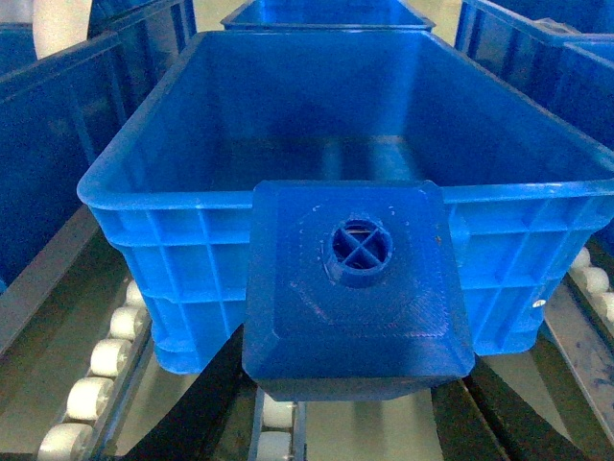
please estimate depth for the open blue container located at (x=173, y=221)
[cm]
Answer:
Somewhere near 20.3 cm.
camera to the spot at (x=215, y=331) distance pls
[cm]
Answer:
Around 26.7 cm.
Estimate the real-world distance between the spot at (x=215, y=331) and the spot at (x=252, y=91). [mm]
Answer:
~406 mm
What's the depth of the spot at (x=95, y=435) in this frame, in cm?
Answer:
Close to 27.3 cm.
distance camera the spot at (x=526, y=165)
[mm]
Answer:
Roughly 310 mm.
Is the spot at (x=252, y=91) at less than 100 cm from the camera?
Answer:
yes
